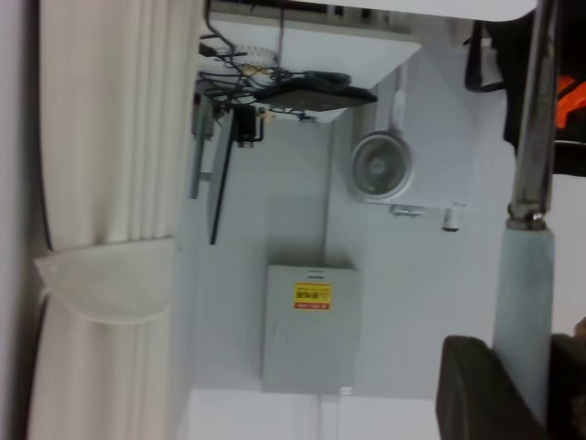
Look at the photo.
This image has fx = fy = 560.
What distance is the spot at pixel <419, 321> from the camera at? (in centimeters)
Roughly 324.4 centimeters.

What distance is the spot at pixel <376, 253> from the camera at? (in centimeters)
Roughly 319.4 centimeters.

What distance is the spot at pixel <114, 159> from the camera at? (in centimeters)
Roughly 68.6 centimeters.

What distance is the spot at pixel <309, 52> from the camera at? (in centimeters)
Roughly 126.3 centimeters.

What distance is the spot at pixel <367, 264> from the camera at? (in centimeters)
Roughly 320.0 centimeters.

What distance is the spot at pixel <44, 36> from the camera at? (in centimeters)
Roughly 62.6 centimeters.

